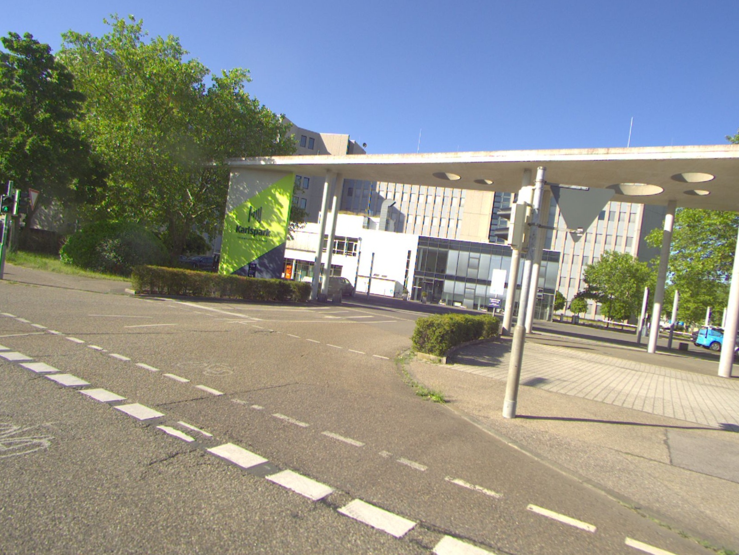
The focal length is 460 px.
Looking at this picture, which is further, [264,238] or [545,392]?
[264,238]

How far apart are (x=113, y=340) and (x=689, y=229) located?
35.0 metres

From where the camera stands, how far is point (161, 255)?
24.8 meters

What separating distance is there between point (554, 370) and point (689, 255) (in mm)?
22740

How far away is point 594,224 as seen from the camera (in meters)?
6.26

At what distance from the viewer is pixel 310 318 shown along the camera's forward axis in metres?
18.2

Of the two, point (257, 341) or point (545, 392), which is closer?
point (545, 392)

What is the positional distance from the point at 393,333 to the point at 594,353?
8.90 metres

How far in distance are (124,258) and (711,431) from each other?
79.3 feet

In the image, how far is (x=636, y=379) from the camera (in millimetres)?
13064

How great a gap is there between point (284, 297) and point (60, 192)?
1225cm

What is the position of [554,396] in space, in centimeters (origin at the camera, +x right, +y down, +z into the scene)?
(333, 205, 800)

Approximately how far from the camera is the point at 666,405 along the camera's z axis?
8.63 m

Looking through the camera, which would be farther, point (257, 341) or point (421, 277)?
point (421, 277)

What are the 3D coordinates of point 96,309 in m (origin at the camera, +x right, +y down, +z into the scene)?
(-7.18, 0.82, 12.28)

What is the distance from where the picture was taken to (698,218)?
91.4ft

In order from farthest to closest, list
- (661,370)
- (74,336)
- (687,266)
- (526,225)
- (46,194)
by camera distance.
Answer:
(687,266) > (46,194) > (661,370) > (74,336) > (526,225)

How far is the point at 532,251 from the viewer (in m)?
6.12

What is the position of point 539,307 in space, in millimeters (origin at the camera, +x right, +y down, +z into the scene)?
(19956, 3452, 52631)

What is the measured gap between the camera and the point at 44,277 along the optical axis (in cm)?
1894

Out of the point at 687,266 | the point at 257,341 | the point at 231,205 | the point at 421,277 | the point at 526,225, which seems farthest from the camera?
the point at 421,277

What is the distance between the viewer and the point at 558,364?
13753 mm

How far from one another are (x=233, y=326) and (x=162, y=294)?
811 cm
